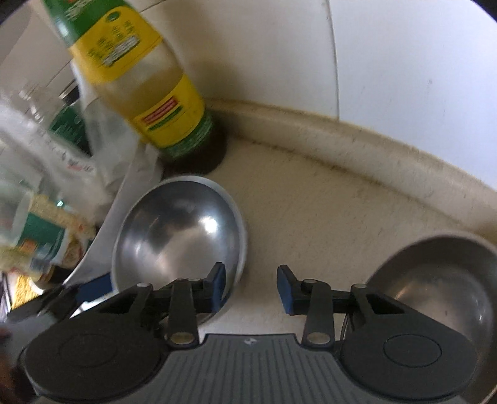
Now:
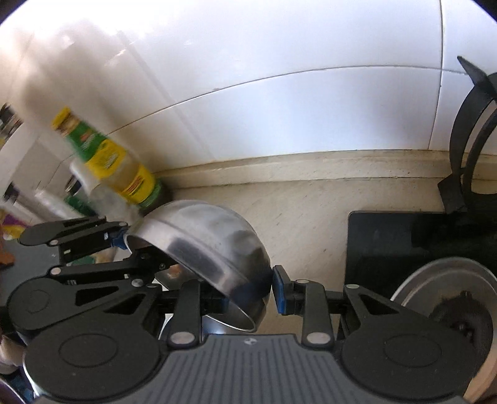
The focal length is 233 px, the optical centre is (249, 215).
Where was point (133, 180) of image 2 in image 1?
[159, 102]
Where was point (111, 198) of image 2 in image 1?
[115, 125]
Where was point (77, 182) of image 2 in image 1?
[75, 87]
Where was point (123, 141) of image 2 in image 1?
[164, 28]
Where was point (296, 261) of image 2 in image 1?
hidden
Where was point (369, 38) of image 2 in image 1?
out of view
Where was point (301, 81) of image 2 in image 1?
out of view
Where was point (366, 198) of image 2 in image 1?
out of view
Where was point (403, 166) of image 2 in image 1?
out of view
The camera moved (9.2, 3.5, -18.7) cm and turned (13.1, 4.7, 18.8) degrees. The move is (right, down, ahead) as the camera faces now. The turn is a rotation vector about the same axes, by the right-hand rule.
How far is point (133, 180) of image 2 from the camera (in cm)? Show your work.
Same point in image 1: (159, 102)
Lens distortion: too large to triangulate
Depth ≈ 34.2 cm
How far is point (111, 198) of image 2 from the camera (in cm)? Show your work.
Same point in image 1: (115, 125)
Lens distortion: too large to triangulate
Depth ≈ 38.5 cm
